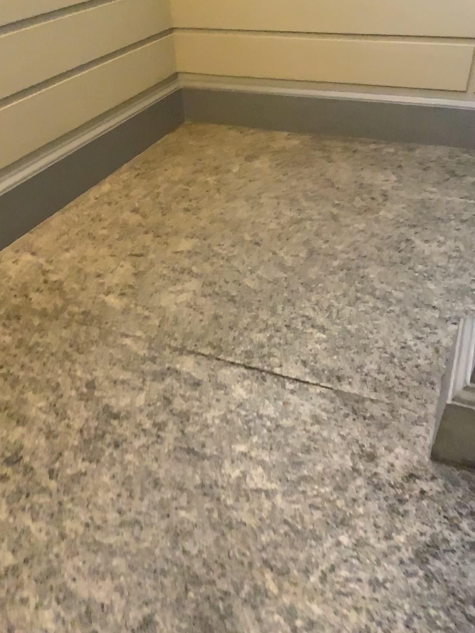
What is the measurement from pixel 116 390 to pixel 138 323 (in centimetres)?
38

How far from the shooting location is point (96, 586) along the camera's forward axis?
1358 millimetres

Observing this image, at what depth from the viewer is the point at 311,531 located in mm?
1440

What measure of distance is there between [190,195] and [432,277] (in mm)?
1502

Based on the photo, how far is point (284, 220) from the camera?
2.85 meters

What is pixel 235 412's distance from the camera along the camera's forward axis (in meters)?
1.79

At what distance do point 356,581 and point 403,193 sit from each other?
228cm

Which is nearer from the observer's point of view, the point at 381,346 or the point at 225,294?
the point at 381,346

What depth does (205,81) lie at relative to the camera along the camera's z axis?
393cm

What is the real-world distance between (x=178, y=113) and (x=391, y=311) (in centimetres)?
265

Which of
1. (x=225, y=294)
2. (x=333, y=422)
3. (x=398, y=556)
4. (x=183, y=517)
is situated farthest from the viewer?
(x=225, y=294)

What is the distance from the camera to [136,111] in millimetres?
3598

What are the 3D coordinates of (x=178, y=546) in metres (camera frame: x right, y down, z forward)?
(-0.16, 0.64, 1.43)

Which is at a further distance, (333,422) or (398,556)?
(333,422)

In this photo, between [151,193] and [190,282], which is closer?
[190,282]

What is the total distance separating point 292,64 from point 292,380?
2.63m

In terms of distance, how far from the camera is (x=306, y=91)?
3.67 m

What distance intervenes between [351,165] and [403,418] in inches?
82.5

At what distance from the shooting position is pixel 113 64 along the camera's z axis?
131 inches

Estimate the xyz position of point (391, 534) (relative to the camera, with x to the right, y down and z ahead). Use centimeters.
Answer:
(42, 61, 142)

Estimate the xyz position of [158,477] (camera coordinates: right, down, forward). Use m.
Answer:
(-0.24, 0.51, 1.61)

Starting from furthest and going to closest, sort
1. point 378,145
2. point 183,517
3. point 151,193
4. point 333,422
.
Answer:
point 378,145 → point 151,193 → point 333,422 → point 183,517

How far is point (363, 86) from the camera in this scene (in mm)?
3521
